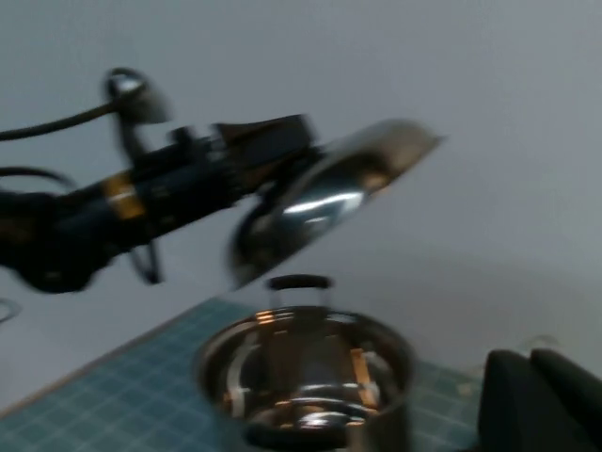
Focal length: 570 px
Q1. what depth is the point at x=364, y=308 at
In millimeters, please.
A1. 868 millimeters

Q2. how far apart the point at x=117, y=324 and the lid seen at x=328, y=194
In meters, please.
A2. 0.661 meters

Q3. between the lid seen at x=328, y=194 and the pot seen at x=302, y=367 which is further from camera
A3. the pot

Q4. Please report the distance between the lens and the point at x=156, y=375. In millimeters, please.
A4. 779 millimeters

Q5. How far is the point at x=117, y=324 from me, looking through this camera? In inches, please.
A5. 36.1 inches

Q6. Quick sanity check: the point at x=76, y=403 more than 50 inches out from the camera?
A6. no

